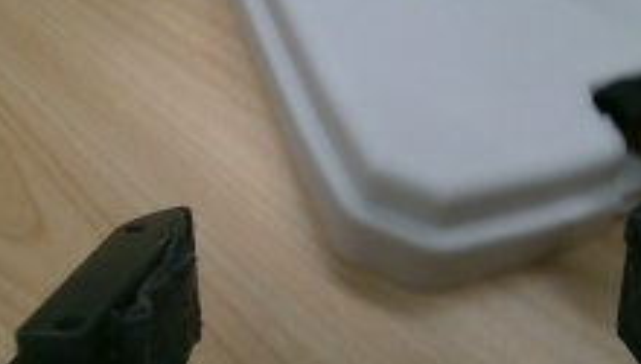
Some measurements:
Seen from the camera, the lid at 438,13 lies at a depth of 14.0 cm.
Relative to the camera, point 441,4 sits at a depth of 14.2 cm.
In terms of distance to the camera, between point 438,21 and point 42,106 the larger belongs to point 42,106.
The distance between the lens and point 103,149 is 15.4 cm.
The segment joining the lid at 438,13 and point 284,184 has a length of 5.2 cm.
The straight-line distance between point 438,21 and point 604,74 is 3.7 cm.
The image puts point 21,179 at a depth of 14.9 cm.
